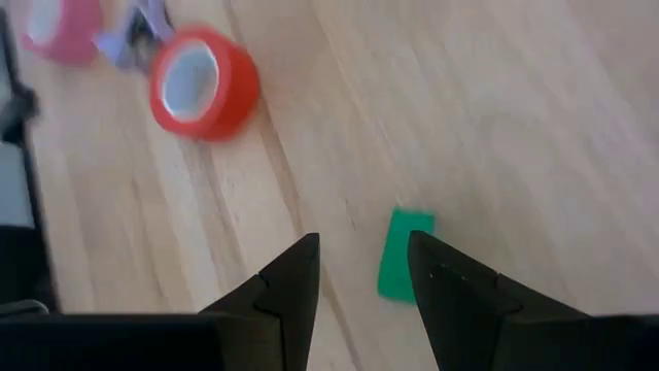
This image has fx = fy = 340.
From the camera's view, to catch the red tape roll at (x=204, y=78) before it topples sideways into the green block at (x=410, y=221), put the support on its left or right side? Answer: right
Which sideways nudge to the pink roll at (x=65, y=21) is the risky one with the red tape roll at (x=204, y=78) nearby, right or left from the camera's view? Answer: right
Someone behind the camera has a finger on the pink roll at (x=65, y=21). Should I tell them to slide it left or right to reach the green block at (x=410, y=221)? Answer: right
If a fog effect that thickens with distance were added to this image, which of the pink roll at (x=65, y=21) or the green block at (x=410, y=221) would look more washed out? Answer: the pink roll
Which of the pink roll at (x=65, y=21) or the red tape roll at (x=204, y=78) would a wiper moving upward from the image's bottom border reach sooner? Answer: the red tape roll
